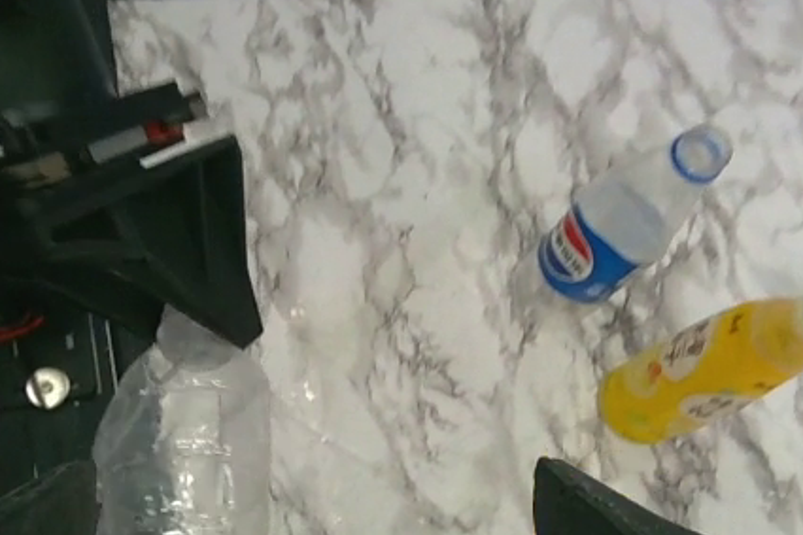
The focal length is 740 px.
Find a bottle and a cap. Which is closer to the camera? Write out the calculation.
Bottle: at (628, 212), depth ≈ 44.5 cm
Cap: at (703, 146), depth ≈ 40.3 cm
Depths: 40.3 < 44.5
Closer to the camera: cap
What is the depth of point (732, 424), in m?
0.609
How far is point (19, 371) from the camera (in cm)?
53.4
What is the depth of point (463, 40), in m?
0.679
